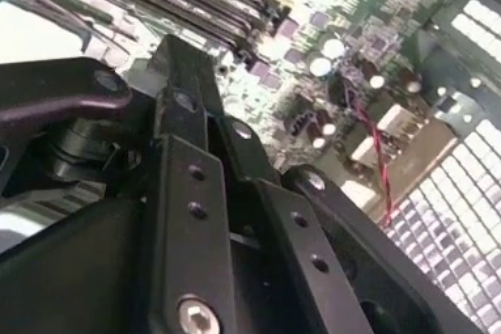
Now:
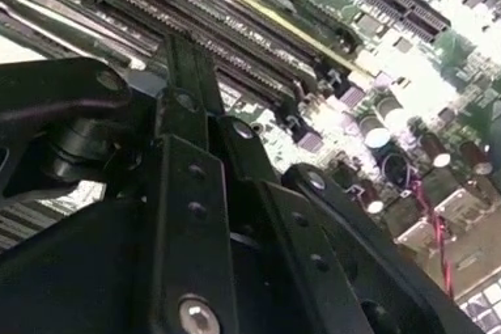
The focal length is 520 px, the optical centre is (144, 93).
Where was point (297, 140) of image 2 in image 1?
[250, 69]
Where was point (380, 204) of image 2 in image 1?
[332, 127]
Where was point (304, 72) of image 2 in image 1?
[252, 16]
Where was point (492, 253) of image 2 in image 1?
[425, 156]
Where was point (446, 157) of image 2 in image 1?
[380, 79]
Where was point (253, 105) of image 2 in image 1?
[217, 49]
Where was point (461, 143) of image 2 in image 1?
[397, 70]
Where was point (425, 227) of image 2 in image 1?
[373, 143]
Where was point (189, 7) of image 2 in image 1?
out of view
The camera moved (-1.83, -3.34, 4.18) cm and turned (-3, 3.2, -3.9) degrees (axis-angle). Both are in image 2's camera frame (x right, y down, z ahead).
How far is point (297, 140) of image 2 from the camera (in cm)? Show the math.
In image 1: (250, 69)
Lens distortion: small
Corrected for the turn = (250, 69) rotated by (3, -3.2, 3.9) degrees = (223, 48)
Shift in y = 48 - 140 = -92 px
Pixels from centre = 48 - 93 = -45 px
Depth = (focal length · move down - pixels from centre · move ahead) / shift = (520 · (-3.34) - (-45) · 4.18) / (-92) = (-1736.8 - (-188.1)) / (-92) = -1548.7 / (-92) = 16.8 cm
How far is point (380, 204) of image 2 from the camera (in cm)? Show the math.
In image 1: (332, 127)
Lens distortion: small
Corrected for the turn = (332, 127) rotated by (3, -3.2, 3.9) degrees = (298, 111)
Shift in y = 111 - 204 = -93 px
Pixels from centre = 111 - 93 = 18 px
Depth = (focal length · move down - pixels from centre · move ahead) / shift = (520 · (-3.34) - 18 · 4.18) / (-93) = (-1736.8 - 75.24) / (-93) = -1812.04 / (-93) = 19.5 cm
